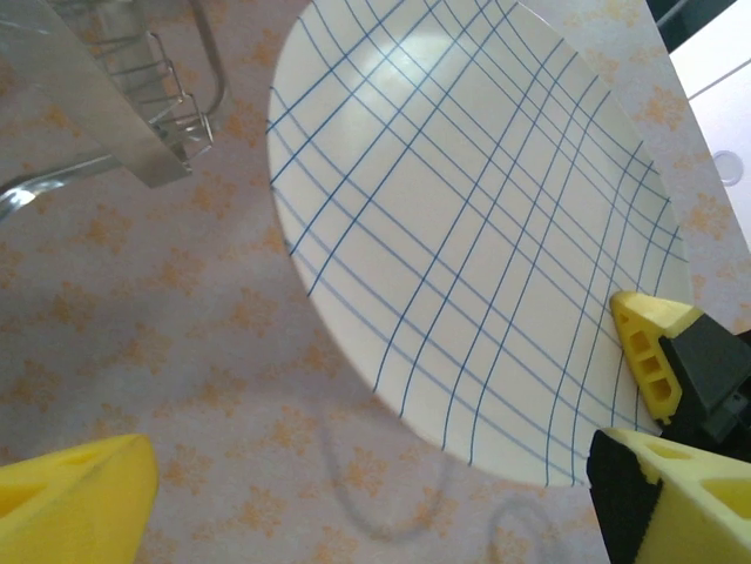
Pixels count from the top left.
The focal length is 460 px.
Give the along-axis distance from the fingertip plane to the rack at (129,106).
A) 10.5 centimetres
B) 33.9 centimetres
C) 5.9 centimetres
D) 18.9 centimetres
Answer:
D) 18.9 centimetres
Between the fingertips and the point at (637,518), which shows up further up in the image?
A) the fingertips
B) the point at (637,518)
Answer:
A) the fingertips
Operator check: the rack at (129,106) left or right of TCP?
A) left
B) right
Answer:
A) left
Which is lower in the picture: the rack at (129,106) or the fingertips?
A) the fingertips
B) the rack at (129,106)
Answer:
A) the fingertips
